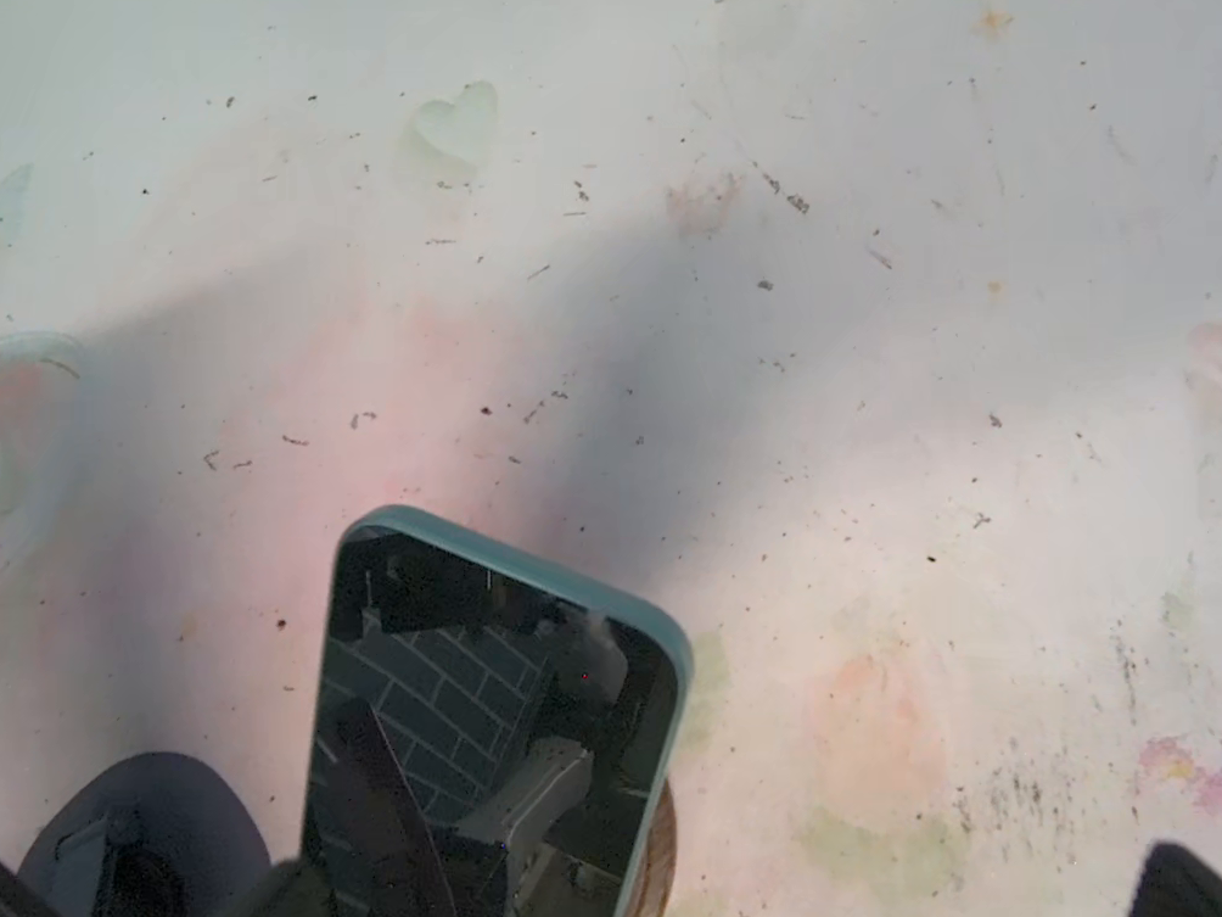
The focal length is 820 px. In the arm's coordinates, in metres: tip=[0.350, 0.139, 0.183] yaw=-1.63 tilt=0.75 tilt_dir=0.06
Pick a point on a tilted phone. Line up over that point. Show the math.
Tilted phone: pixel (492, 825)
Where the gripper would land: (770, 757)
Offset right in the picture ≈ -0.049 m
Offset up in the picture ≈ -0.003 m
Picture right, in the arm's axes = (cos(yaw), sin(yaw)) = (cos(-1.63), sin(-1.63)) = (-0.059, -0.998)
Picture up, in the arm's axes = (-sin(yaw), cos(yaw)) = (0.998, -0.059)
Move = offset right × picture right + offset up × picture up = -0.049 × (-0.059, -0.998) + (-0.003) × (0.998, -0.059) = (0.000, 0.049) m
New position = tip + move = (0.350, 0.139) + (0.000, 0.049) = (0.350, 0.188) m
Distance to move = √(0.000² + 0.049²) = 0.049 m
Lined up to begin with (within 0.02 m)? 0.049 ≥ 0.02, so no
